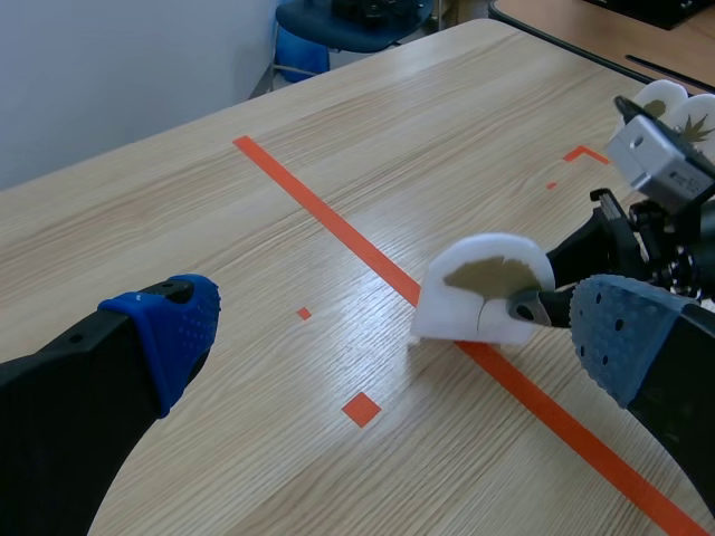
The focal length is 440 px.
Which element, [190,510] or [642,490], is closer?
[190,510]

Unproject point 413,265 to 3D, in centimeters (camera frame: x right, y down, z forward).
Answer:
(4.6, -1.0, 38.9)

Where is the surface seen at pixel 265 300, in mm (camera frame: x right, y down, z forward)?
(-78, 19, 355)

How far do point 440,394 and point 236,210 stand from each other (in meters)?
0.25

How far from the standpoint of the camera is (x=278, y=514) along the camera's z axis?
260 millimetres

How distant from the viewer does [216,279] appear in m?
0.37

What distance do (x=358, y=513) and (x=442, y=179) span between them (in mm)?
331

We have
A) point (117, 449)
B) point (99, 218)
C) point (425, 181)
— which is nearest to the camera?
point (117, 449)

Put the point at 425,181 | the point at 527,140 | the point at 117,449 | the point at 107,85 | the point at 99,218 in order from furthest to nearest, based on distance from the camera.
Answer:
1. the point at 107,85
2. the point at 527,140
3. the point at 425,181
4. the point at 99,218
5. the point at 117,449

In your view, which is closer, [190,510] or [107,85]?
[190,510]

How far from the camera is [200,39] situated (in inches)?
49.01

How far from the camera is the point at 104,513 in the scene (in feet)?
0.84

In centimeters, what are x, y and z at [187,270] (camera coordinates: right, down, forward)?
(-14.7, -0.5, 37.0)

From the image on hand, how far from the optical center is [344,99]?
21.74 inches

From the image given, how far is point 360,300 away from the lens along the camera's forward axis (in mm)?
361

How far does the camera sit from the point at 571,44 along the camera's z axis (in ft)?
2.28

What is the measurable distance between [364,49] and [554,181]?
1111 mm

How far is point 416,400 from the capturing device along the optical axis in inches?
12.22

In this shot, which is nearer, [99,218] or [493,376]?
[493,376]

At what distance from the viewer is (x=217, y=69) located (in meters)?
1.38

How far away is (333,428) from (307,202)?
0.22 metres

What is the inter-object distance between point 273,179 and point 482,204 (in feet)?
0.70

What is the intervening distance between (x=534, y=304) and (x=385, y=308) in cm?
11.8
